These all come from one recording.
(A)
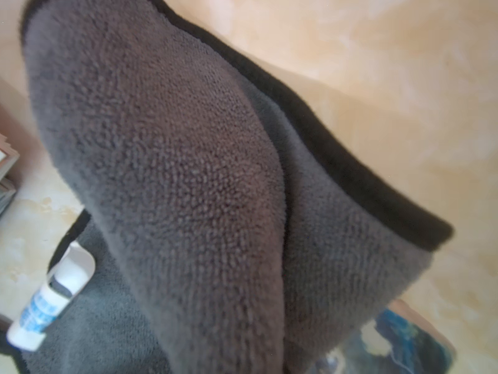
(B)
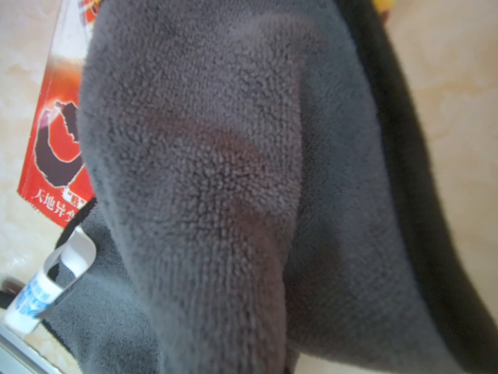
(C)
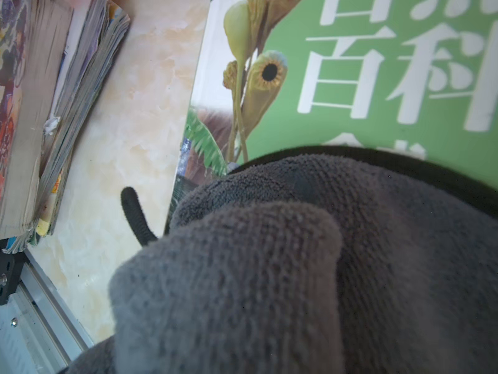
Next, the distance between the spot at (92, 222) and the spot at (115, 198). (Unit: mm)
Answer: 39 mm
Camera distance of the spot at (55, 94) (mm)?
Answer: 171 mm
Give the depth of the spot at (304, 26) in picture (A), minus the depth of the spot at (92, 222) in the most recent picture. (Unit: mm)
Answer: -71 mm
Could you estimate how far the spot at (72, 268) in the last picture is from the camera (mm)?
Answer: 198 mm
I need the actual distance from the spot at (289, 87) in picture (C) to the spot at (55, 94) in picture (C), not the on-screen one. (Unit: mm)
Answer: 209 mm
